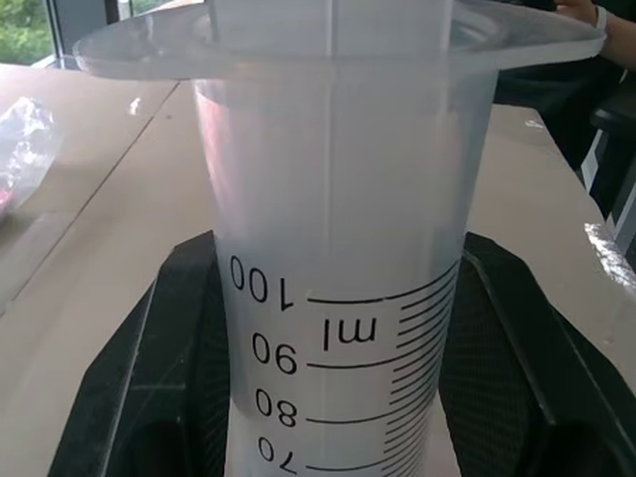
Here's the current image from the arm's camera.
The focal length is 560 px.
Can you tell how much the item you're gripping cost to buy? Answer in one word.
Unknown
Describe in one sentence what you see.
A translucent plastic cylinder with upside-down volume markings stands between two black gripper fingers above a light-coloured table, with a clear plastic bag at the left and part of a person in the background.
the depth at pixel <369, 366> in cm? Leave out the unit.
7.3
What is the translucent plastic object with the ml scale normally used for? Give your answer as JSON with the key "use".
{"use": "measuring and holding volumes of liquid"}
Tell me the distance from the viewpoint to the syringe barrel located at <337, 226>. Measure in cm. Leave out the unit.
6.3
